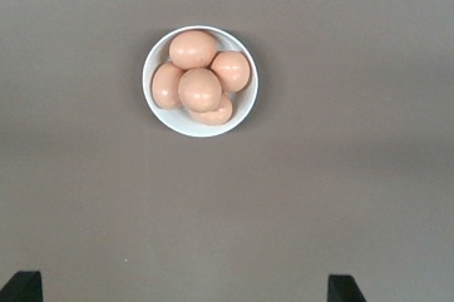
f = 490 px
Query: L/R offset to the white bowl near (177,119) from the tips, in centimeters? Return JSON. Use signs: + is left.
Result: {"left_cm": 3.3}
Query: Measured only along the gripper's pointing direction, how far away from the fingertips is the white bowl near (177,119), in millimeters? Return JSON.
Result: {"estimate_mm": 360}
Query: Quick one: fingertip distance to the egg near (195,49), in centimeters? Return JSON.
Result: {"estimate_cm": 34.4}
